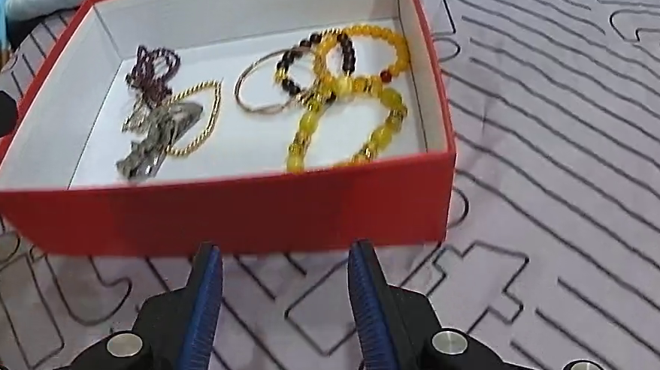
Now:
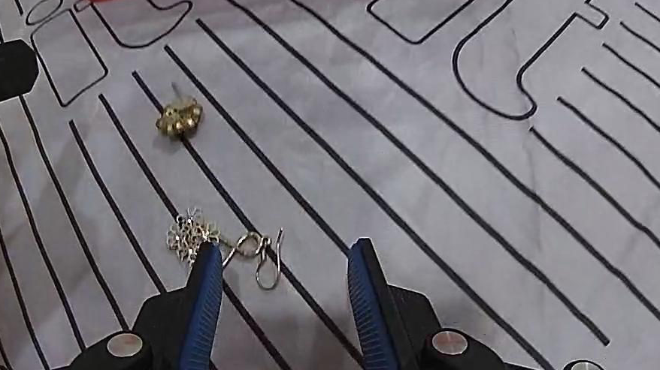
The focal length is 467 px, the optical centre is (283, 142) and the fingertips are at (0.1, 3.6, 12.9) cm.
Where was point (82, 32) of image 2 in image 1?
[40, 293]
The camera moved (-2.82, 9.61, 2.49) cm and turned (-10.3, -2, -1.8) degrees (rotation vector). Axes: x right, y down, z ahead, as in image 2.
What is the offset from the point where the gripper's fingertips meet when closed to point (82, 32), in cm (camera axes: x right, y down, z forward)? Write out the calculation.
Same point in image 1: (40, 293)
Lens distortion: too large to triangulate
Estimated depth ≈ 22.5 cm
Right of the camera ≈ -10.6 cm
Down from the camera ≈ -5.8 cm
From the fingertips = (right, down, depth) − fingertips = (-10.6, -5.8, 22.5) − (0.1, 3.6, 12.9) = (-10.7, -9.4, 9.6) cm
Would closing now pinch that exact spot? no
